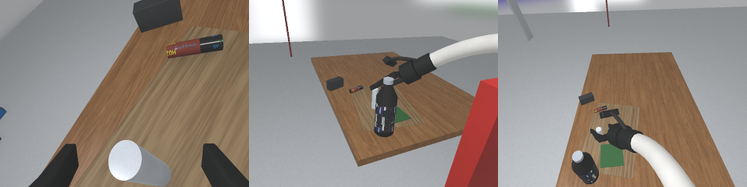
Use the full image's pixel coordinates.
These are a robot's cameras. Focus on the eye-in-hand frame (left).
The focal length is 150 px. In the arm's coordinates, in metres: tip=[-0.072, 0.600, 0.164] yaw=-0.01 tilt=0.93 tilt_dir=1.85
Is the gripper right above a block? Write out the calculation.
Block: pixel (158, 10)
Where the gripper would land if lowered vertically: (168, 171)
Gap right in the image: about 0.022 m, after correcting for the viewing angle (in raw pixels, the point is left of the landing spot)
Gap up in the image: about 0.232 m
Image right, in the arm's axes = (cos(yaw), sin(yaw)) = (cos(-0.01), sin(-0.01)) = (1.000, -0.010)
Image up, in the arm's axes = (-sin(yaw), cos(yaw)) = (0.010, 1.000)
Move = gap right * image right + gap up * image up = 0.022 * (1.000, -0.010) + 0.232 * (0.010, 1.000) = (0.024, 0.232) m
New position = tip + move = (-0.072, 0.600) + (0.024, 0.232) = (-0.048, 0.832) m
Length of the move = sqrt(0.024^2 + 0.232^2) = 0.233 m
Lined up (within 0.02 m)? 0.233 >= 0.02, so no
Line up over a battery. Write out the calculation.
Battery: pixel (195, 46)
Where the gripper would land if lowered vertically: (168, 171)
Gap right in the image: about 0.060 m
Gap up in the image: about 0.141 m
Image right, in the arm's axes = (cos(yaw), sin(yaw)) = (cos(-0.01), sin(-0.01)) = (1.000, -0.010)
Image up, in the arm's axes = (-sin(yaw), cos(yaw)) = (0.010, 1.000)
Move = gap right * image right + gap up * image up = 0.060 * (1.000, -0.010) + 0.141 * (0.010, 1.000) = (0.061, 0.140) m
New position = tip + move = (-0.072, 0.600) + (0.061, 0.140) = (-0.011, 0.740) m
Length of the move = sqrt(0.061^2 + 0.140^2) = 0.153 m
Lined up to begin with (within 0.02 m)? 0.153 >= 0.02, so no
